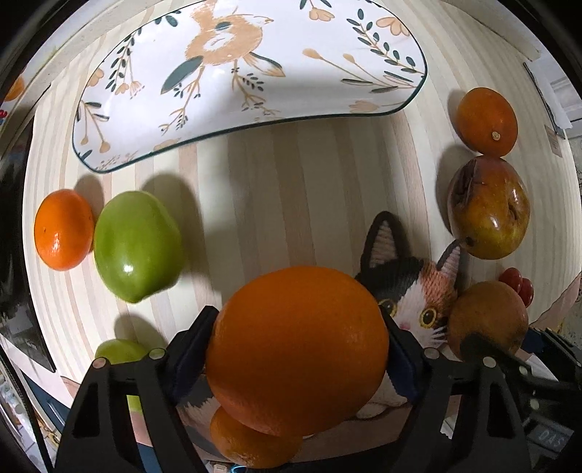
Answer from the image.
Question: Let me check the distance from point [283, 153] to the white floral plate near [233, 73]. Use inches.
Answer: 2.4 inches

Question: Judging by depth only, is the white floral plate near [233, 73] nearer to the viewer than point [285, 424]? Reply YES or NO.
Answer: NO

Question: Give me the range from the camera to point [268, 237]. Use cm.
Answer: 10.9 centimetres

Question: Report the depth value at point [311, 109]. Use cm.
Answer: 9.8 centimetres

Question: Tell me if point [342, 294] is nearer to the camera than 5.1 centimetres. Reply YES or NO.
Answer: NO

